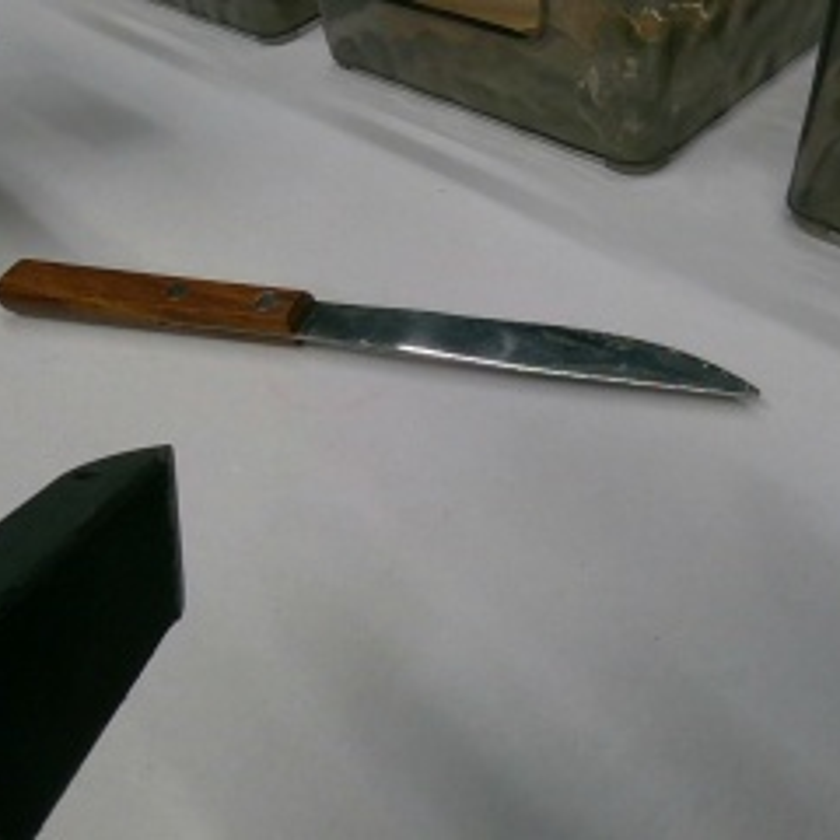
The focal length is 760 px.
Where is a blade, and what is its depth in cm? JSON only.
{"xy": [523, 348], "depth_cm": 17.4}
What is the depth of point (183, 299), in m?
0.196
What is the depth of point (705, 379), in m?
0.162
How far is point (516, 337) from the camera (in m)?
0.176
